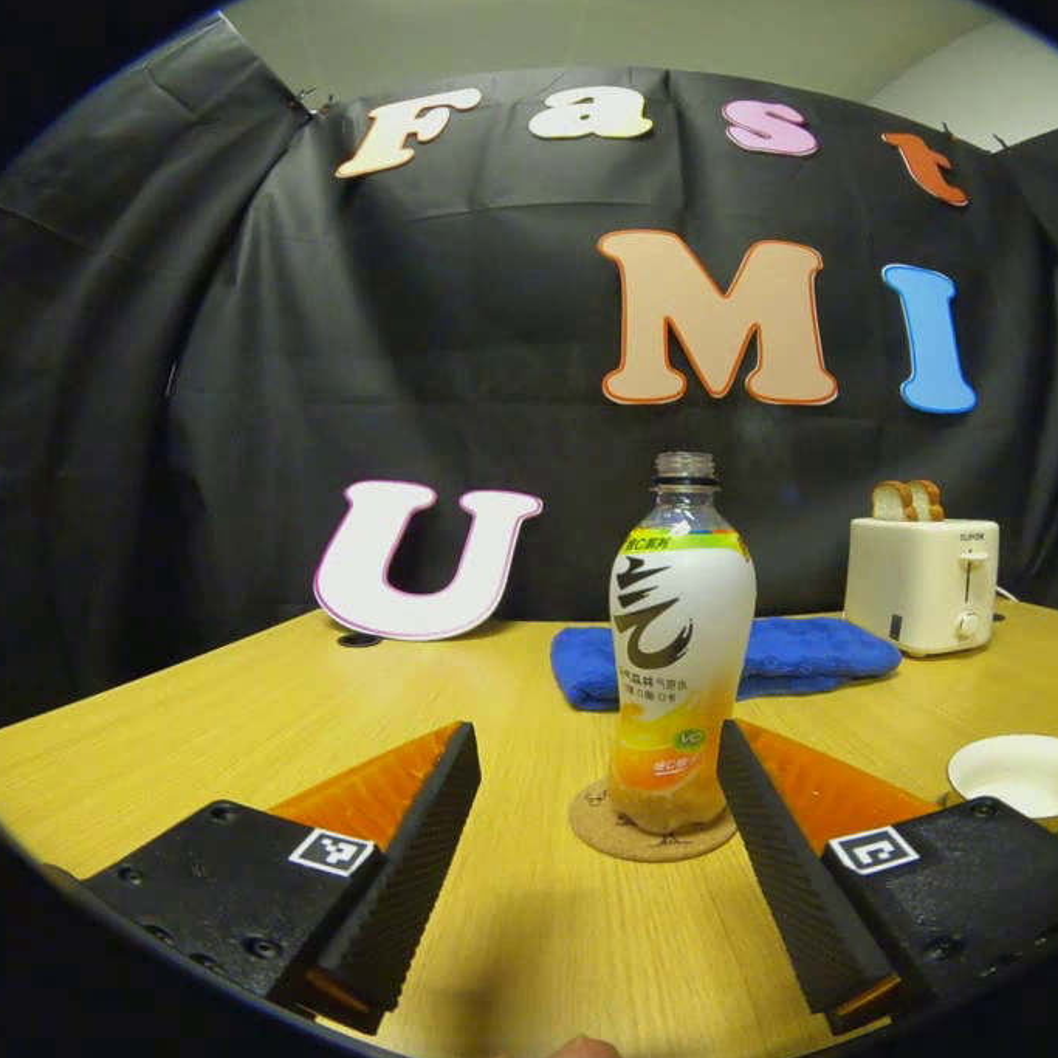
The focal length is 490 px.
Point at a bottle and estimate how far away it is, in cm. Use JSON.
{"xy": [680, 580], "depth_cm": 18.1}
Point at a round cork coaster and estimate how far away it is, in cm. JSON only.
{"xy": [604, 827], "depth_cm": 19.5}
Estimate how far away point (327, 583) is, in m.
0.55
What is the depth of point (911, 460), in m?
0.68
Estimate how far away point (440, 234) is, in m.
0.64
